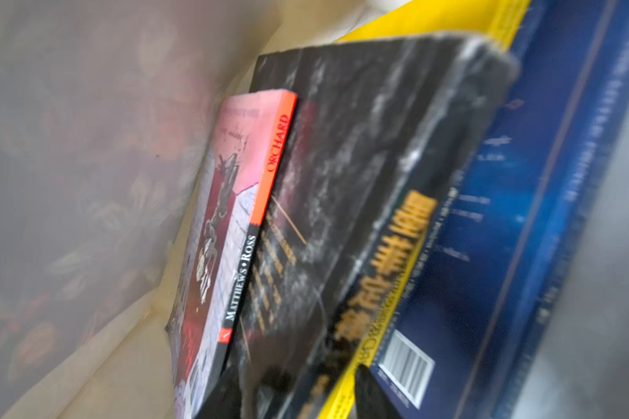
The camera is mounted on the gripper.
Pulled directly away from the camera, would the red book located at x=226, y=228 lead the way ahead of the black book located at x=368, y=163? yes
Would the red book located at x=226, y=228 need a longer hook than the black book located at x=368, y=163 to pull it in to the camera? yes
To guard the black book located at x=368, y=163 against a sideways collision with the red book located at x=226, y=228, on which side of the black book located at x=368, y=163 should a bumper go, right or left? left
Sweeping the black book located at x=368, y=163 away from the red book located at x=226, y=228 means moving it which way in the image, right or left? right
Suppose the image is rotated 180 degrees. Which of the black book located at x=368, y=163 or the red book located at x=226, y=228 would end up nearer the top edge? the red book
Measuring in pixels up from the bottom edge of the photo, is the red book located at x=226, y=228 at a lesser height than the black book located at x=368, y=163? yes
